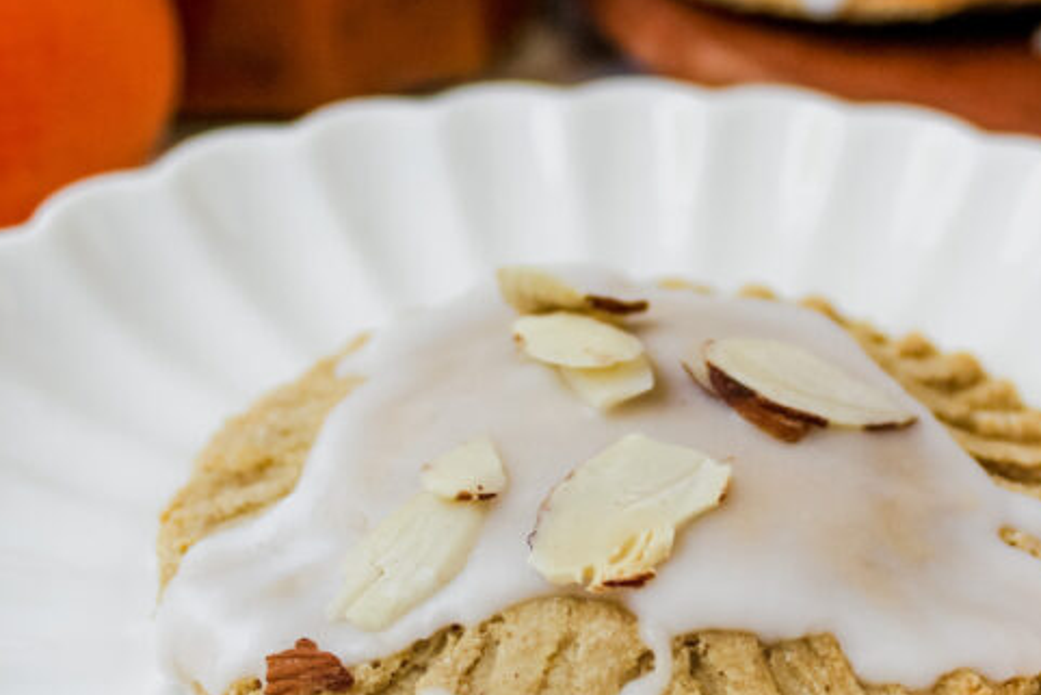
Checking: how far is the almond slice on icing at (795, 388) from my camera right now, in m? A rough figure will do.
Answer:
0.32 m or so.
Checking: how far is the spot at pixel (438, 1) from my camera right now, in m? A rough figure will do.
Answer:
0.46 m or so.
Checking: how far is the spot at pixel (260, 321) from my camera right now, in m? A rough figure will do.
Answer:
0.37 m or so.
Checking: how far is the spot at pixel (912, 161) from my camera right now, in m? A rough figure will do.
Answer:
0.39 m or so.
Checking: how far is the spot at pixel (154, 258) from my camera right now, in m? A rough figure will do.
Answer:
0.37 m or so.
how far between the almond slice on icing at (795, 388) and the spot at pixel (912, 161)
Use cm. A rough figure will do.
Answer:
8 cm or so.
